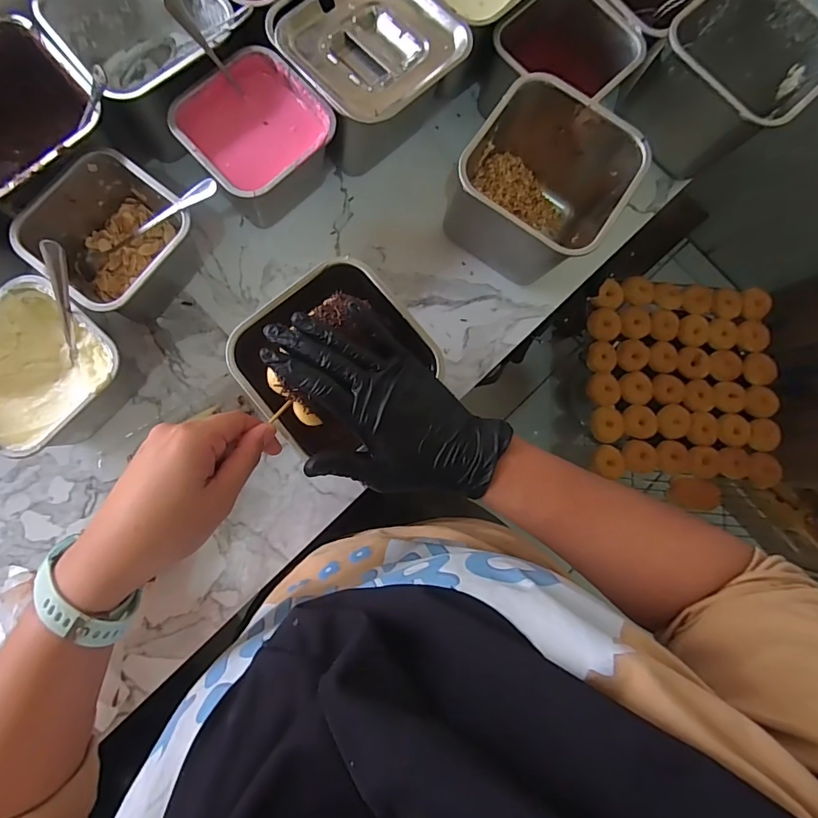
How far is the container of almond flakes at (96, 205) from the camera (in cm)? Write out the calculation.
Opposite edges: (48, 188), (179, 294)
True size: about 15.6 cm
Size in the image = sqrt((179 - 48)^2 + (294 - 188)^2) = 169 px
Focal length: about 470 px
Distance from the camera = focal length * true size / size in the image = 470 * 15.6 / 169 = 43.4 cm
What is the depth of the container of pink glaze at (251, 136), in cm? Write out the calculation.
Opposite edges: (210, 75), (312, 193)
True size: about 15.0 cm
Size in the image = sqrt((312 - 210)^2 + (193 - 75)^2) = 156 px
Distance from the camera = focal length * true size / size in the image = 470 * 15.0 / 156 = 45.2 cm
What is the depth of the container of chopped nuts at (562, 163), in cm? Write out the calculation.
Opposite edges: (596, 105), (488, 267)
True size: about 18.8 cm
Size in the image = sqrt((596 - 488)^2 + (267 - 105)^2) = 195 px
Distance from the camera = focal length * true size / size in the image = 470 * 18.8 / 195 = 45.3 cm
